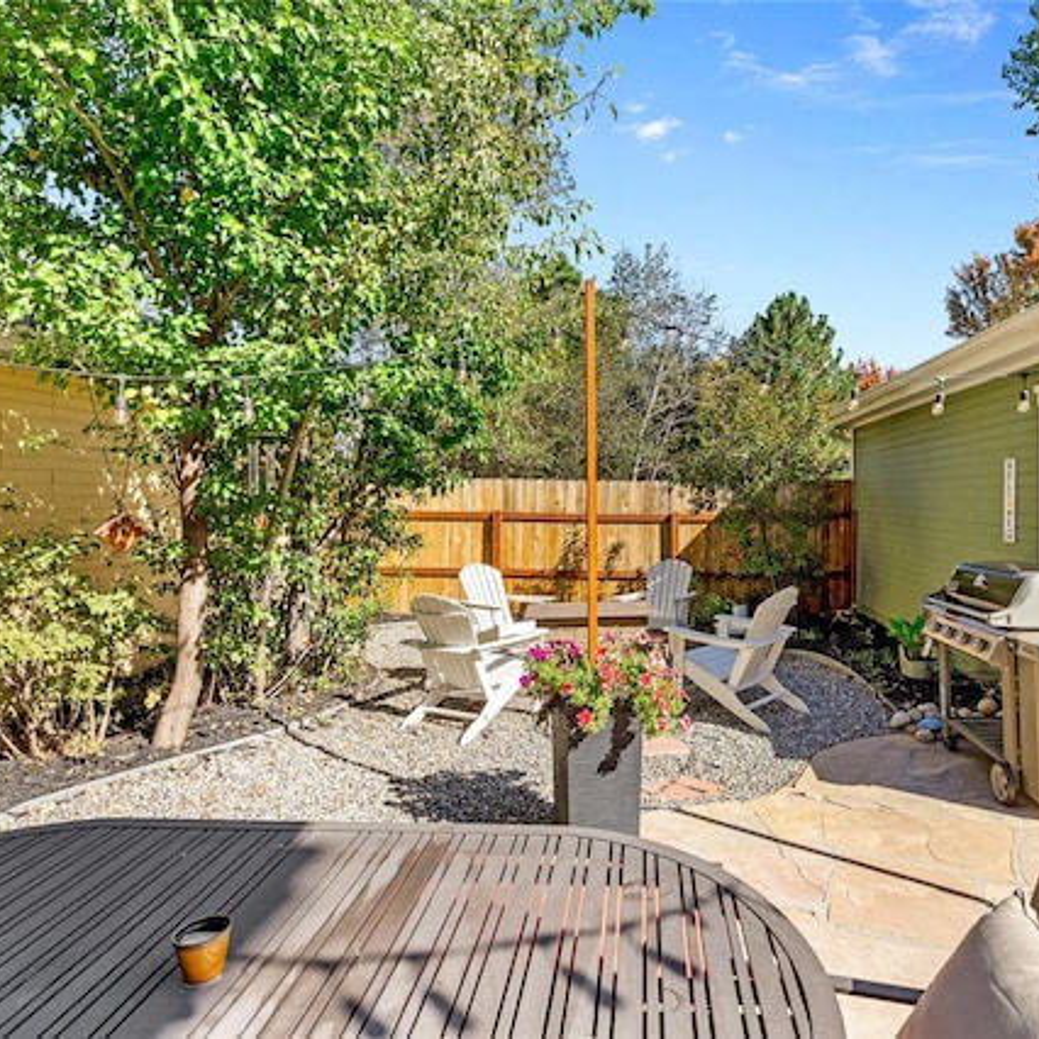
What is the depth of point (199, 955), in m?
1.492
